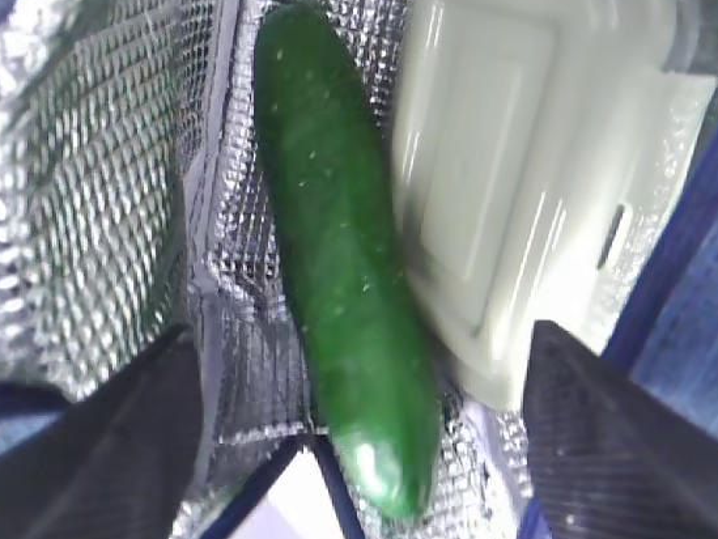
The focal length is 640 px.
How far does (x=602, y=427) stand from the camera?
0.087m

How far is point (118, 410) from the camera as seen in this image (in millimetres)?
87

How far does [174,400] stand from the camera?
105 mm

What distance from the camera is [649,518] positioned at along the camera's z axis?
7.4 centimetres

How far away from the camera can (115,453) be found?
83mm

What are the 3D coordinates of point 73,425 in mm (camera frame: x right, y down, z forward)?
(-37, 20, 85)

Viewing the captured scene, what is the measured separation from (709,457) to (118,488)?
0.237 feet

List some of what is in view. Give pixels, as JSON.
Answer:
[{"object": "lunch box", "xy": [532, 190]}, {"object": "cucumber", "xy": [341, 257]}]

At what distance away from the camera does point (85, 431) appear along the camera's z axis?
0.271 ft

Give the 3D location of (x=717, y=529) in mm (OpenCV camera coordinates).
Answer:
(34, 24, 62)

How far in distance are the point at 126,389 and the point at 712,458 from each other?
7.6 centimetres

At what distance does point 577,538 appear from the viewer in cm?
9.6

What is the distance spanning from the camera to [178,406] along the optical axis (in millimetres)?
107

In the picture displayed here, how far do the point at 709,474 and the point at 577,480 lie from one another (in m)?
0.025

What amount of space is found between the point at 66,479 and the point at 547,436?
7.1 cm
